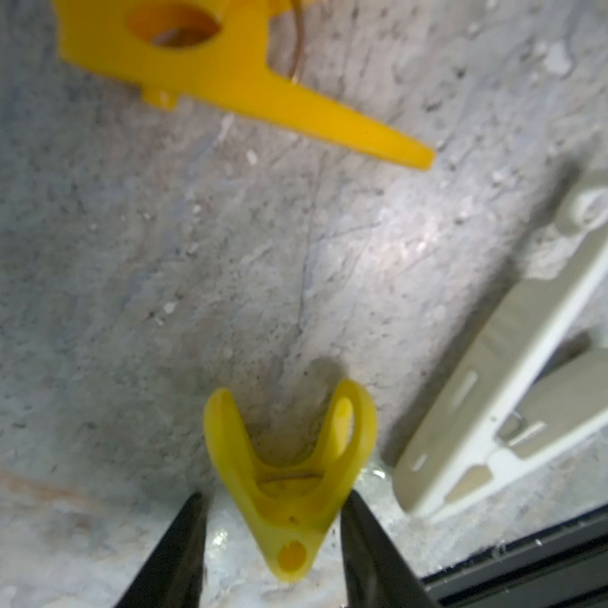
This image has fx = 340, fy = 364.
[request] As seen in the picture, which way should the gripper move horizontally to close the gap between itself and the cream-white plastic clothespin at (531, 368)? Return JSON.
[reply] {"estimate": "right"}
[request] The cream-white plastic clothespin at (531, 368) stays put; if you carried the yellow plastic clothespin at (288, 475) there, would you move it right or left across the image? Return JSON.
[reply] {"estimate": "right"}
[request] Relative to the photo, should the cream-white plastic clothespin at (531, 368) be pushed down or up so it arrives at the yellow plastic clothespin at (288, 475)? Return JSON.
[reply] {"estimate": "down"}
